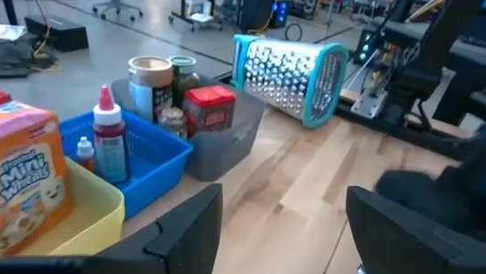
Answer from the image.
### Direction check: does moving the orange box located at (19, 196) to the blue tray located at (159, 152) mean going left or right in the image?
right

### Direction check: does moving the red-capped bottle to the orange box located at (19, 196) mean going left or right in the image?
left

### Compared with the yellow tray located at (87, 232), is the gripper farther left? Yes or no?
no

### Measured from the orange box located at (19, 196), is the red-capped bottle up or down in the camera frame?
up

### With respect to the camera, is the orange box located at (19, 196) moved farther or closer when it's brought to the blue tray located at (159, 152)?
farther

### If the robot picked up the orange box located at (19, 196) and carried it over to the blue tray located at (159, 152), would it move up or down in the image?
up

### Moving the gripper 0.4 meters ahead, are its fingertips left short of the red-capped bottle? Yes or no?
no

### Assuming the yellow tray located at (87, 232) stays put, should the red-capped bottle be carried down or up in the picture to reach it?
down

